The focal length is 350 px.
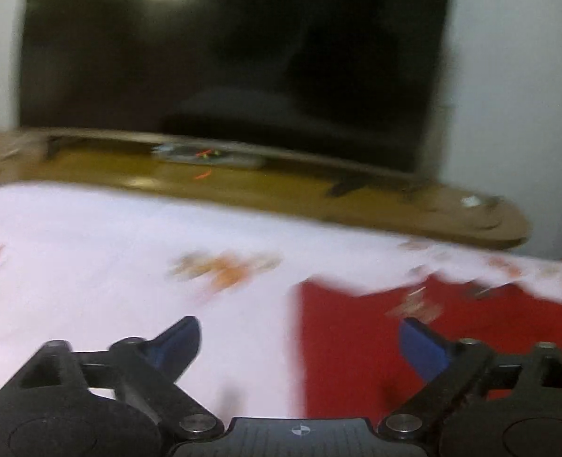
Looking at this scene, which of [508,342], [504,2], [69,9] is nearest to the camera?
[508,342]

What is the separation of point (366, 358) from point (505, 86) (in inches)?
43.86

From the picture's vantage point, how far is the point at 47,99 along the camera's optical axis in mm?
750

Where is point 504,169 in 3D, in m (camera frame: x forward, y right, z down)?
(1.053, 0.774, -0.210)

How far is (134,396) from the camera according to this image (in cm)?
7.2

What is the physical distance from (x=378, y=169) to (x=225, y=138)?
369mm

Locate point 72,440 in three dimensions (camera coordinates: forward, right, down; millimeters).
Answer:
(48, -39, 38)

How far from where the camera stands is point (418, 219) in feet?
2.415

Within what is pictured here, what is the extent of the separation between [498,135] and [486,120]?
7.4 centimetres

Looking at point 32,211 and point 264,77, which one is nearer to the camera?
point 32,211

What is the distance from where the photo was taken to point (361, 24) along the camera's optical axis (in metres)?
0.670

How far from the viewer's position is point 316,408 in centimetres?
18.7

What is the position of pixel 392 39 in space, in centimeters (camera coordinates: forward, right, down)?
(68.1, 24.1, -42.0)

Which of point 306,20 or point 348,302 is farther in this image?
point 306,20

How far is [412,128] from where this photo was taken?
0.775 meters

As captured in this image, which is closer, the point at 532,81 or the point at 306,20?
the point at 306,20

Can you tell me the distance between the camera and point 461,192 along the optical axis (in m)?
0.973

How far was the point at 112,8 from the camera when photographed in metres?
0.652

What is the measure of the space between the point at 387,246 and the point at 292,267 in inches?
5.29

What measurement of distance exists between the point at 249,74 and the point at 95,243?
0.566 m

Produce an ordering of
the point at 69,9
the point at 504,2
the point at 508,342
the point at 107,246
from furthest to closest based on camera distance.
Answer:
the point at 504,2 → the point at 69,9 → the point at 107,246 → the point at 508,342

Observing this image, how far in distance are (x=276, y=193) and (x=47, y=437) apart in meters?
0.721

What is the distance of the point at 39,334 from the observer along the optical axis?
0.189 meters
